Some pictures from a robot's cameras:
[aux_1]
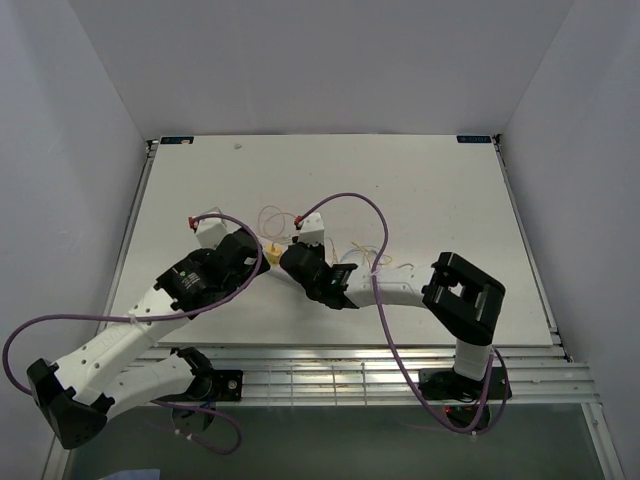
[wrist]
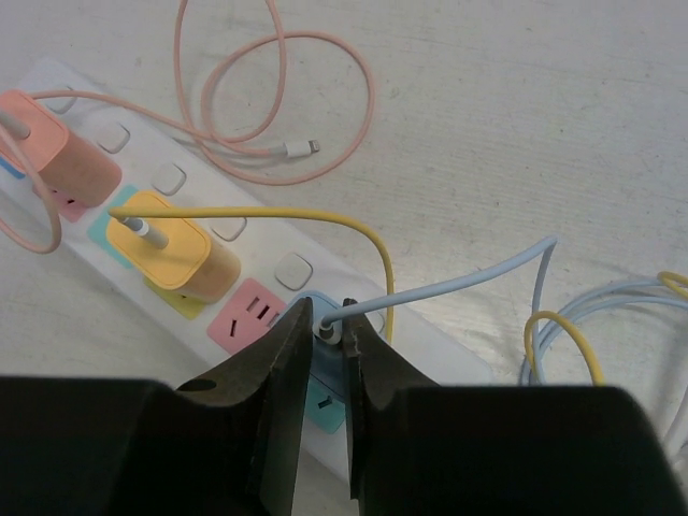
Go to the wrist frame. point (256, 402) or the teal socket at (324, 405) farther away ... the teal socket at (324, 405)
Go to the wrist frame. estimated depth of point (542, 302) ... 22 cm
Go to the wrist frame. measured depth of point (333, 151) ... 24 cm
